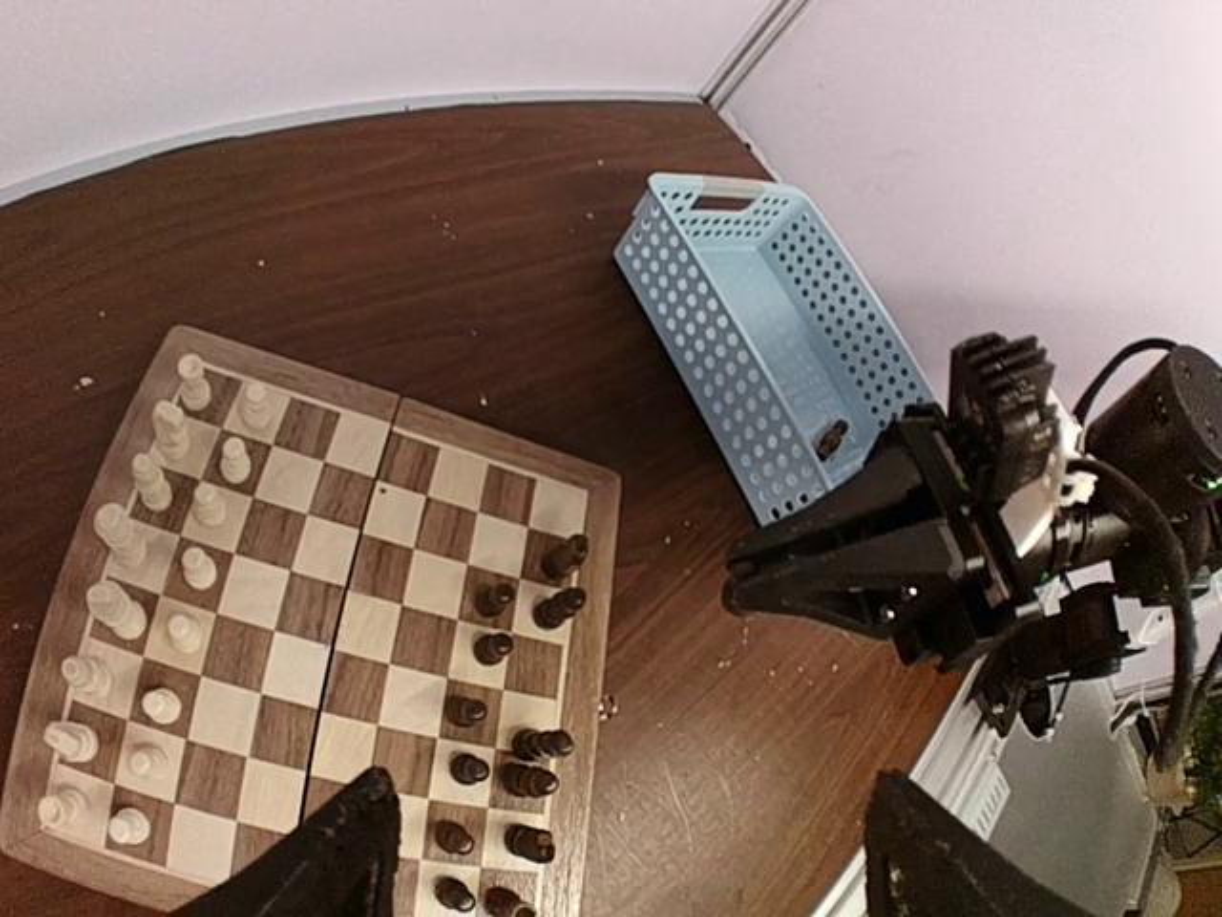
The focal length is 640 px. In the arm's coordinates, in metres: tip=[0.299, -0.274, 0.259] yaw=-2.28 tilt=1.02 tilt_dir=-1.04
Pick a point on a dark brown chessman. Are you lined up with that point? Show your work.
Dark brown chessman: at (493, 648)
Where the gripper would land if lowered vertically: (404, 794)
Offset right in the picture ≈ 0.028 m
Offset up in the picture ≈ 0.073 m
Picture right, in the arm's axes = (cos(yaw), sin(yaw)) = (cos(-2.28), sin(-2.28)) = (-0.651, -0.759)
Picture up, in the arm's axes = (-sin(yaw), cos(yaw)) = (0.759, -0.651)
Move = offset right × picture right + offset up × picture up = 0.028 × (-0.651, -0.759) + 0.073 × (0.759, -0.651) = (0.037, -0.069) m
Target = tip + move = (0.299, -0.274) + (0.037, -0.069) = (0.336, -0.343) m
Distance to move = √(0.037² + (-0.069)²) = 0.078 m
Lined up (within 0.02 m)? 0.078 ≥ 0.02, so no
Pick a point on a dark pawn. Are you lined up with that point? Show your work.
Dark pawn: at (569, 553)
Where the gripper would land if lowered vertically: (404, 794)
Offset right in the picture ≈ 0.063 m
Offset up in the picture ≈ 0.128 m
Picture right, in the arm's axes = (cos(yaw), sin(yaw)) = (cos(-2.28), sin(-2.28)) = (-0.651, -0.759)
Picture up, in the arm's axes = (-sin(yaw), cos(yaw)) = (0.759, -0.651)
Move = offset right × picture right + offset up × picture up = 0.063 × (-0.651, -0.759) + 0.128 × (0.759, -0.651) = (0.056, -0.131) m
Target = tip + move = (0.299, -0.274) + (0.056, -0.131) = (0.355, -0.405) m
Distance to move = √(0.056² + (-0.131)²) = 0.142 m
Lined up (within 0.02 m)? 0.142 ≥ 0.02, so no
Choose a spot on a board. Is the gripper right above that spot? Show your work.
Board: at (379, 507)
Where the gripper would land if lowered vertically: (404, 794)
Offset right in the picture ≈ -0.035 m
Offset up in the picture ≈ 0.141 m
Picture right, in the arm's axes = (cos(yaw), sin(yaw)) = (cos(-2.28), sin(-2.28)) = (-0.651, -0.759)
Picture up, in the arm's axes = (-sin(yaw), cos(yaw)) = (0.759, -0.651)
Move = offset right × picture right + offset up × picture up = -0.035 × (-0.651, -0.759) + 0.141 × (0.759, -0.651) = (0.130, -0.065) m
Target = tip + move = (0.299, -0.274) + (0.130, -0.065) = (0.429, -0.339) m
Distance to move = √(0.130² + (-0.065)²) = 0.145 m
Lined up (within 0.02 m)? 0.145 ≥ 0.02, so no
